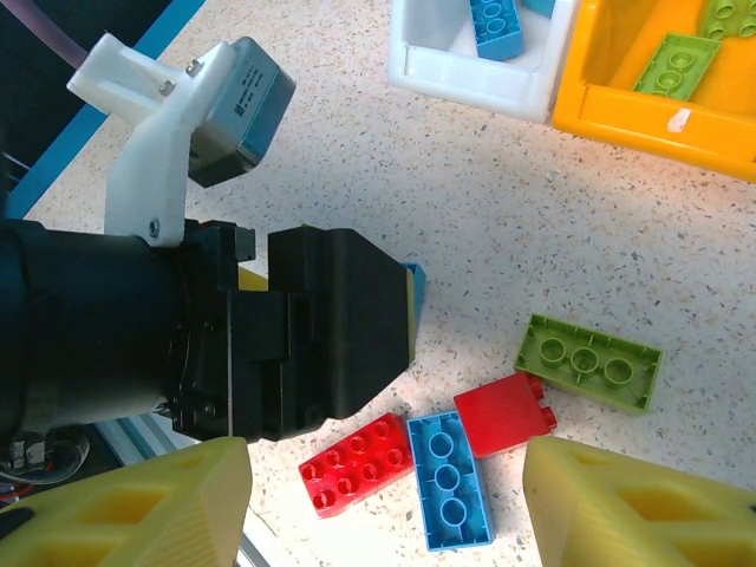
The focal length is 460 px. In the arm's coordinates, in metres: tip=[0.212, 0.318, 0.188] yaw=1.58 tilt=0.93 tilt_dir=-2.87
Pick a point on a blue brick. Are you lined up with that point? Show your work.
Blue brick: pixel (450, 484)
Going straight down, the gripper lands at: (496, 482)
Offset right in the image ~ -0.021 m
Offset up in the image ~ -0.001 m
Image right, in the arm's axes = (cos(yaw), sin(yaw)) = (cos(1.58), sin(1.58)) = (-0.009, 1.000)
Image up, in the arm's axes = (-sin(yaw), cos(yaw)) = (-1.000, -0.009)
Move = offset right * image right + offset up * image up = -0.021 * (-0.009, 1.000) + (-0.001) * (-1.000, -0.009) = (0.001, -0.021) m
New position = tip + move = (0.212, 0.318) + (0.001, -0.021) = (0.213, 0.297) m
Distance to move = sqrt(0.001**2 + (-0.021)**2) = 0.021 m
Lined up (within 0.02 m)? 0.021 >= 0.02, so no
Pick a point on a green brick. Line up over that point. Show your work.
Green brick: pixel (610, 369)
Going straight down, the gripper lands at: (496, 482)
Offset right in the image ~ 0.062 m
Offset up in the image ~ 0.050 m
Image right, in the arm's axes = (cos(yaw), sin(yaw)) = (cos(1.58), sin(1.58)) = (-0.009, 1.000)
Image up, in the arm's axes = (-sin(yaw), cos(yaw)) = (-1.000, -0.009)
Move = offset right * image right + offset up * image up = 0.062 * (-0.009, 1.000) + 0.050 * (-1.000, -0.009) = (-0.051, 0.062) m
New position = tip + move = (0.212, 0.318) + (-0.051, 0.062) = (0.161, 0.380) m
Distance to move = sqrt((-0.051)**2 + 0.062**2) = 0.080 m
Lined up already (within 0.02 m)? 0.080 >= 0.02, so no
